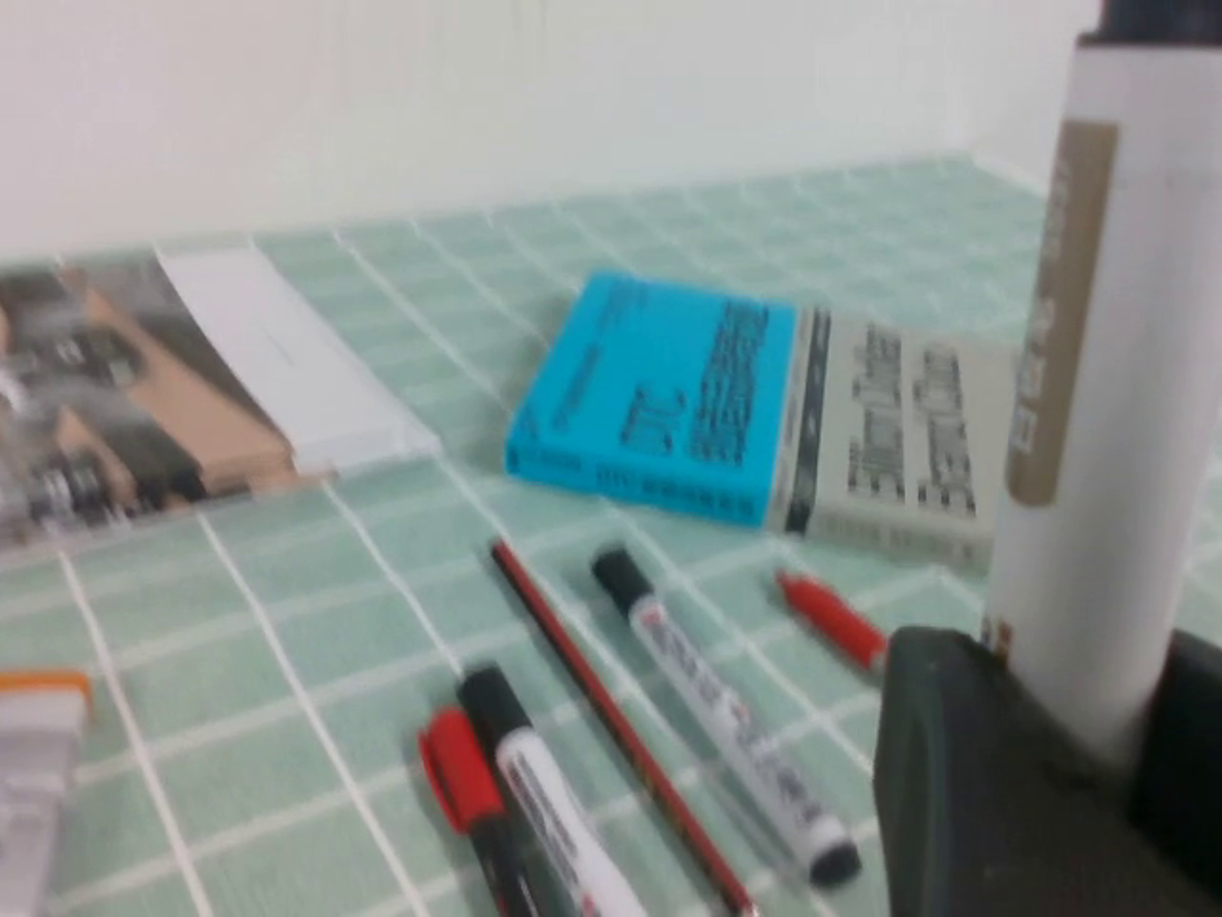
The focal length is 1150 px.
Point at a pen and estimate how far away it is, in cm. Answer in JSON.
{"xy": [821, 845], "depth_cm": 32.5}
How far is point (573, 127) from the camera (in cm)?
74.2
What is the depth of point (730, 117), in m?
0.801
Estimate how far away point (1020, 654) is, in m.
0.106
